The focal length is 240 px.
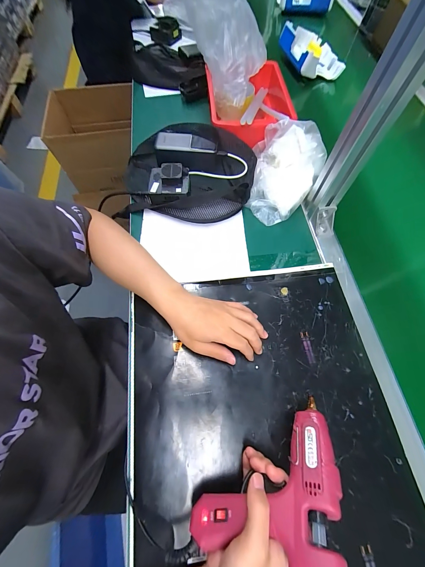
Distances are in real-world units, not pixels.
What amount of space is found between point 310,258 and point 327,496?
33.8 cm

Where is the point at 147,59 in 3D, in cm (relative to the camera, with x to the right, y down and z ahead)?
(-19.1, -65.6, 71.0)

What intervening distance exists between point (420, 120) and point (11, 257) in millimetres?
1048

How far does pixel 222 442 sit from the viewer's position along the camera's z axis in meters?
0.327

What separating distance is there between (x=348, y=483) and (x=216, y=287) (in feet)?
1.047

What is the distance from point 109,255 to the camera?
0.383 meters

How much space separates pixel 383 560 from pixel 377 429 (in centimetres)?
13.5

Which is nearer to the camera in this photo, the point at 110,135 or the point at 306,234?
the point at 306,234

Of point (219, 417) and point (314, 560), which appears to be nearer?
point (314, 560)

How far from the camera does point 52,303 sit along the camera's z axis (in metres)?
0.306

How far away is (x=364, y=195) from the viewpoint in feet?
2.753

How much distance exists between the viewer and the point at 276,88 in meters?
0.639

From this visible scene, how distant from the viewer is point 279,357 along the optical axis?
0.373 metres

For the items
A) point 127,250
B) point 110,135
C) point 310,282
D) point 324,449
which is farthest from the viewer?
point 110,135

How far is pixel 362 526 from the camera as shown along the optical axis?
292 millimetres

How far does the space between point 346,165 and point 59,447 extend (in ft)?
1.875

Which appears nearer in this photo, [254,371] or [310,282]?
[254,371]

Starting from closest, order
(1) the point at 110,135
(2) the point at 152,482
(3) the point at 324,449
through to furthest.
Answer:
(3) the point at 324,449 < (2) the point at 152,482 < (1) the point at 110,135

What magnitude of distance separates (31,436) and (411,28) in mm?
573

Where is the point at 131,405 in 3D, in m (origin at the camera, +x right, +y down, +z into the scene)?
(-0.115, 0.173, 0.345)

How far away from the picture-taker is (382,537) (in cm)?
28.9

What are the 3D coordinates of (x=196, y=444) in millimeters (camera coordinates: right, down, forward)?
(-21, 216, 325)

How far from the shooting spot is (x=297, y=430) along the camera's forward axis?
28.8 cm
